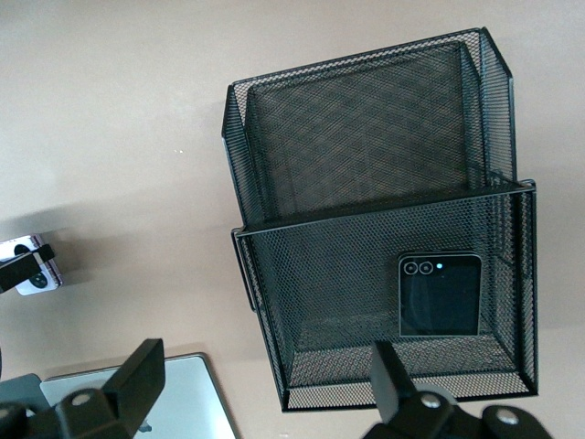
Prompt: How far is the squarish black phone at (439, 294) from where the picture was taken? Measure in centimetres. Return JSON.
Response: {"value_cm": 32}

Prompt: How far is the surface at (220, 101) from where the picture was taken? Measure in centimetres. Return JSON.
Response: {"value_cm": 43}

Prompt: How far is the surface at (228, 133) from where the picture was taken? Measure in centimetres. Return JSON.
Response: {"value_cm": 32}

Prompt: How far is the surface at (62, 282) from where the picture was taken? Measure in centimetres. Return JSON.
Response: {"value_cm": 54}

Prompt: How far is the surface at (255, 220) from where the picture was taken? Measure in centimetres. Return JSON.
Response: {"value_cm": 36}

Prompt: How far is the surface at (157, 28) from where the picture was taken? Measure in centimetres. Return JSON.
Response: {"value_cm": 42}

